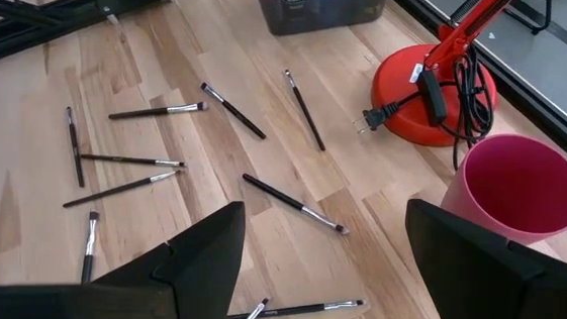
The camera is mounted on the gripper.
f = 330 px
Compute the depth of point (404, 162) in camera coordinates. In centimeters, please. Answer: 37.1 cm
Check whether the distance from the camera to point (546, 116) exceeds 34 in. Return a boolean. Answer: false
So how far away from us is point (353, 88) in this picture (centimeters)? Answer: 43.3 cm
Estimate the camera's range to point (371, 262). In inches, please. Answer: 12.7 in
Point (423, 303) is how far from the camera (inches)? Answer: 11.7 in
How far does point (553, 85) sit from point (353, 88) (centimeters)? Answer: 146.0 cm
